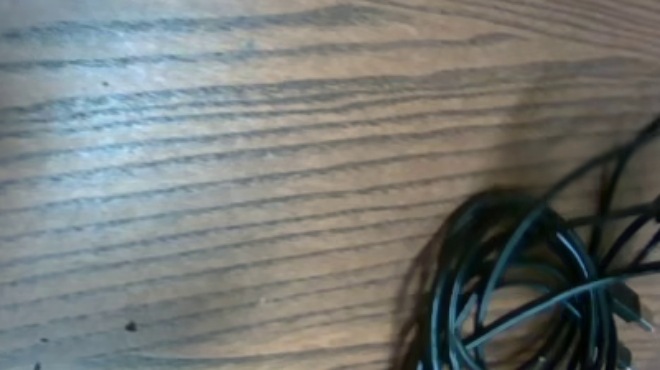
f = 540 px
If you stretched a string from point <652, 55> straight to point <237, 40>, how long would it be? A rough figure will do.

233 millimeters.

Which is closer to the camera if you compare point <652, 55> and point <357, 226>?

Point <357, 226>.

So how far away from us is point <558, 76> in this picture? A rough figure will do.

261 millimeters.

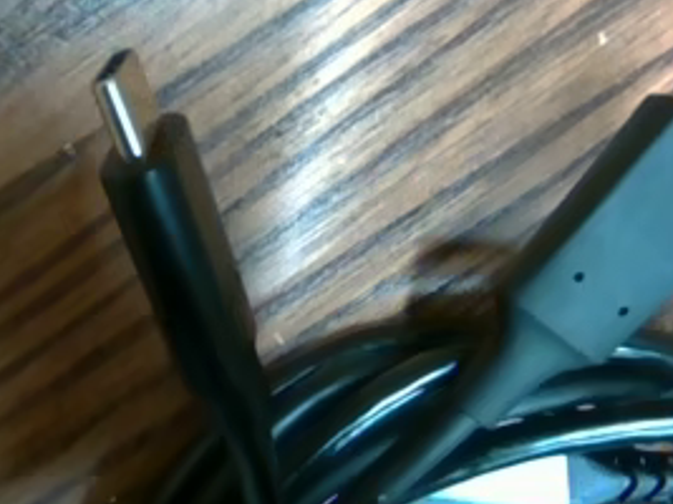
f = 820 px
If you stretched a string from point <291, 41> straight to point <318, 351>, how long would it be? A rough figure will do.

39 millimeters.

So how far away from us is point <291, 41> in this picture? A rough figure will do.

101 millimeters.

